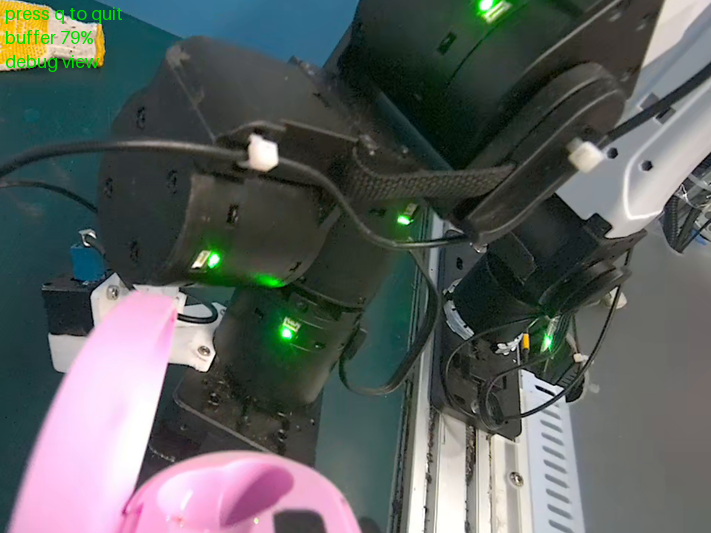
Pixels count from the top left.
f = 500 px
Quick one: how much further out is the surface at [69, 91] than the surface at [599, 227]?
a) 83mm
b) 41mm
a
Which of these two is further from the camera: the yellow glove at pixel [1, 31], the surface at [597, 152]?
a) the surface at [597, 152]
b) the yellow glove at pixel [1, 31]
b
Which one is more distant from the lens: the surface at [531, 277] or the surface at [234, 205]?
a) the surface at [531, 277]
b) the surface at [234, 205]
a
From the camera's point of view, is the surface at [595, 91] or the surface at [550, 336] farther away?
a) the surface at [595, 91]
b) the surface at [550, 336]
b
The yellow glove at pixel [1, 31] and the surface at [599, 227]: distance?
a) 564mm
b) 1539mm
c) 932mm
a
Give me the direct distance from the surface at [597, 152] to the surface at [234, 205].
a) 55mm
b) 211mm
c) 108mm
c
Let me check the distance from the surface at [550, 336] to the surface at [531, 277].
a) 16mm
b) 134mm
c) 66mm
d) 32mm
c
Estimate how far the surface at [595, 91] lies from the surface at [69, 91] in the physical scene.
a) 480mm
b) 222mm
a
